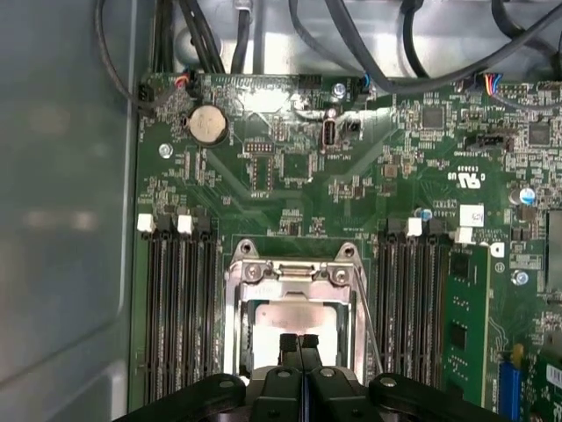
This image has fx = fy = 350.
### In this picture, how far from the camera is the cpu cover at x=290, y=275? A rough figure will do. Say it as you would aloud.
Eighteen centimetres.

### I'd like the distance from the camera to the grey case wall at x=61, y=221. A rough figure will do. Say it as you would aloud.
Thirteen centimetres.

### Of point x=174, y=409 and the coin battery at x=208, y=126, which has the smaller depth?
Point x=174, y=409.

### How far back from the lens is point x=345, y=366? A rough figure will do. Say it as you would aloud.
Eighteen centimetres.

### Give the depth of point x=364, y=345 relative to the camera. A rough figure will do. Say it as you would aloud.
Nineteen centimetres.

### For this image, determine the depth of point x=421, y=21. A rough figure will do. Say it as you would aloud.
Twenty centimetres.

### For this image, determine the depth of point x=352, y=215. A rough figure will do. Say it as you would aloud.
Nineteen centimetres.

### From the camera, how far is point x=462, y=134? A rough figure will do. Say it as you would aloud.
Nineteen centimetres.

